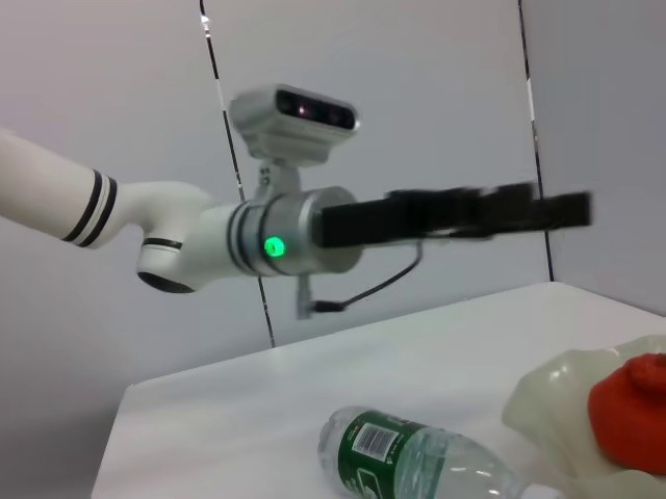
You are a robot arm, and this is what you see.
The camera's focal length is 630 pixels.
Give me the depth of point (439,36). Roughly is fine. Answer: The camera is 0.81 m from point (439,36).
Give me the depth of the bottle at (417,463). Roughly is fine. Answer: The camera is 0.39 m from the bottle at (417,463).
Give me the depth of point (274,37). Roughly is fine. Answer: The camera is 0.78 m from point (274,37).
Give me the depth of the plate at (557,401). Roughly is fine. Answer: The camera is 0.47 m from the plate at (557,401).
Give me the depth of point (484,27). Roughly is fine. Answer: The camera is 0.82 m from point (484,27).
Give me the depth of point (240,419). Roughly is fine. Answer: The camera is 0.63 m from point (240,419).
